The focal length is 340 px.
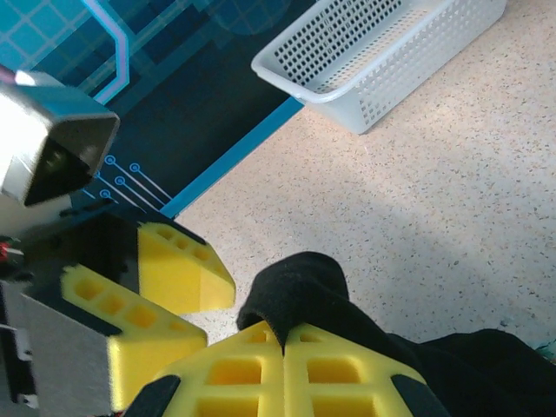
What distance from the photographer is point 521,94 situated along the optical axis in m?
0.39

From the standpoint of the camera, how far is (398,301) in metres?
0.32

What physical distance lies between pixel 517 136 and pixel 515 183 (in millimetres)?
64

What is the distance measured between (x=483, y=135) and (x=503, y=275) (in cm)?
17.5

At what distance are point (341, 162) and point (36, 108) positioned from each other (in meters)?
0.40

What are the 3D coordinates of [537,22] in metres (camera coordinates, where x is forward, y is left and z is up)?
(0.444, -0.339, 0.250)

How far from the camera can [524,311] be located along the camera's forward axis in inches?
10.60

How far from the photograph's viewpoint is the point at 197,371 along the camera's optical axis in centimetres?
6.5

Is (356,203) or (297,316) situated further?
(356,203)

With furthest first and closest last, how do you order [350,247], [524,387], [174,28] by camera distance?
[174,28] → [350,247] → [524,387]

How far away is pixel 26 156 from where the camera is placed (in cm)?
12.6

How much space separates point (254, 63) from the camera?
0.56m

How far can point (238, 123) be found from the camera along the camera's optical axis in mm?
662

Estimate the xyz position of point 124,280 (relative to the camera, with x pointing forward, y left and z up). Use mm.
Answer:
(192, 88, -39)

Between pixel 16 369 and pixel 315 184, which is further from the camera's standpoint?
pixel 315 184

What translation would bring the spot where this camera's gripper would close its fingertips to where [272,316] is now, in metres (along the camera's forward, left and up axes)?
(-0.010, 0.003, 0.009)

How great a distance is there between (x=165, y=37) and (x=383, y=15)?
38.8 cm

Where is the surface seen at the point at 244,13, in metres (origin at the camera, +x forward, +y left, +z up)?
(0.567, 0.058, 0.334)

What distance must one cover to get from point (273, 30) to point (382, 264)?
46.4 cm

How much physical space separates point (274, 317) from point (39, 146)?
10.9 centimetres

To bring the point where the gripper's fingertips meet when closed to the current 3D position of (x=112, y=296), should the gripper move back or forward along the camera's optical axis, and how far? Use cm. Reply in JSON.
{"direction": "forward", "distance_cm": 4.1}

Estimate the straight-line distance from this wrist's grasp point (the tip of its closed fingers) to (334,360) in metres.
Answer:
0.03

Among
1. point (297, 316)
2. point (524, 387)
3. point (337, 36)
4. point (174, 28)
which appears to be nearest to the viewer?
point (297, 316)

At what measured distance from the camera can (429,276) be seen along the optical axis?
0.32 metres

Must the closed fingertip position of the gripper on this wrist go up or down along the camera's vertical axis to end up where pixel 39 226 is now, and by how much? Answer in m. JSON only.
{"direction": "up", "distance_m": 0.027}

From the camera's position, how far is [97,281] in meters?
0.14
